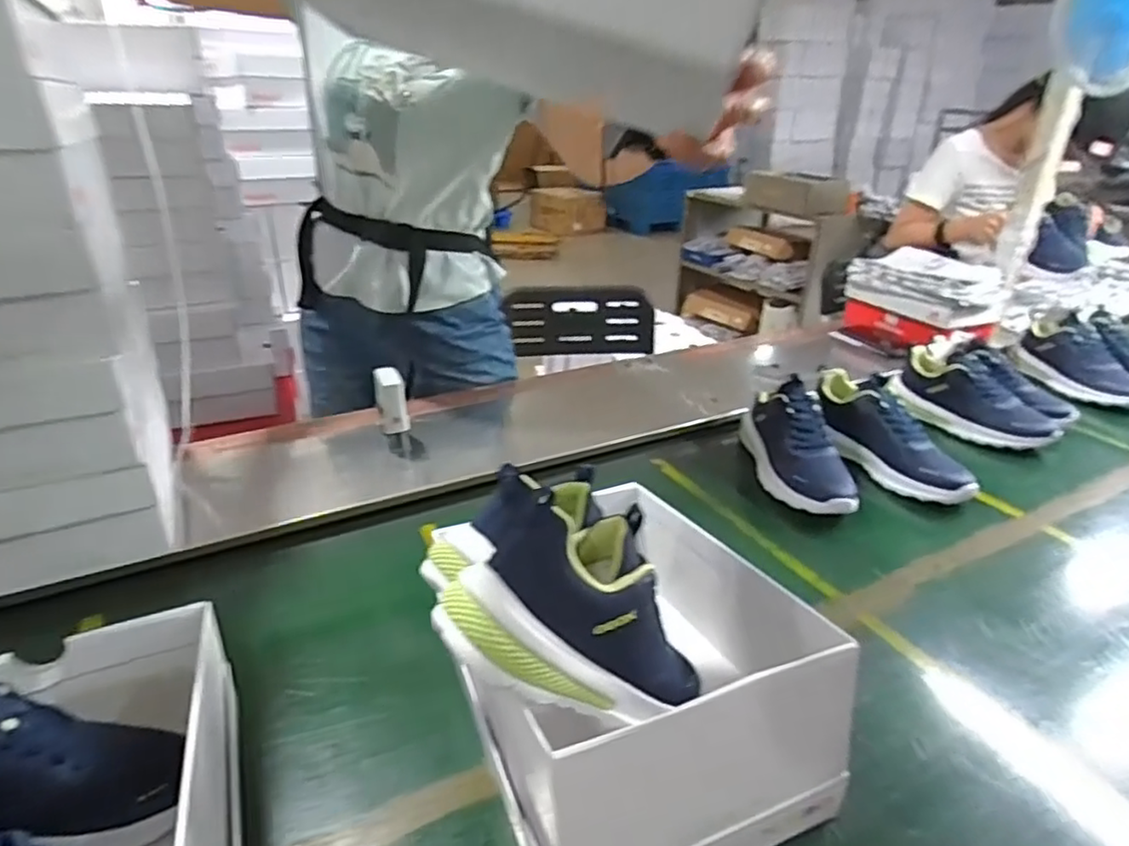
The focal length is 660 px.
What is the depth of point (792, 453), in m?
0.868
